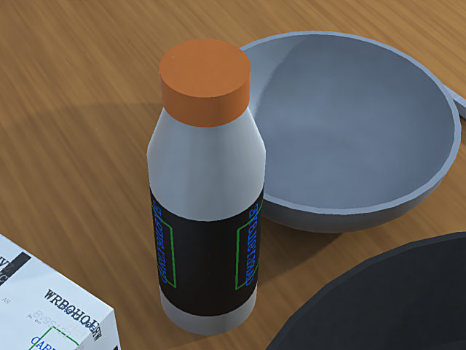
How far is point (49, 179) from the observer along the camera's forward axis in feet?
1.293

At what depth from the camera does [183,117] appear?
250mm

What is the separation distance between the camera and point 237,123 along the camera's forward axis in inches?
10.19

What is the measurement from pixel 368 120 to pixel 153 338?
0.167 metres

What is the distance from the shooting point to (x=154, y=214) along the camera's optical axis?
11.55 inches

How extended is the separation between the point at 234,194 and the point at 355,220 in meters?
0.081

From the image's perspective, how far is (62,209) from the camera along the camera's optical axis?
0.381 metres

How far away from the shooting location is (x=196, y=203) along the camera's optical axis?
0.269 m

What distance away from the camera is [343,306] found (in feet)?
0.992

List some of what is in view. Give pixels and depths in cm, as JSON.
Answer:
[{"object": "bowl", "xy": [347, 130], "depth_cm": 41.5}]

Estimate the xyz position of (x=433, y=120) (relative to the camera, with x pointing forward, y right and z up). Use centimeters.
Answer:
(38.5, 10.0, 2.7)

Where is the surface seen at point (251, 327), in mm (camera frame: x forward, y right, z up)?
(337, 8, -67)

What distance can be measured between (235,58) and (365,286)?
11.0 centimetres

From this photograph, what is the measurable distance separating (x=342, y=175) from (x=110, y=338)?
0.560 feet

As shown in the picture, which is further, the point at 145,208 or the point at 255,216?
the point at 145,208

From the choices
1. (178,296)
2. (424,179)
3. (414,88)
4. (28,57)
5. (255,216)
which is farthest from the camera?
(28,57)

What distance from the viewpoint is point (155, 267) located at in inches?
14.09

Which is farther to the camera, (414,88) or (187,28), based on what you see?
(187,28)
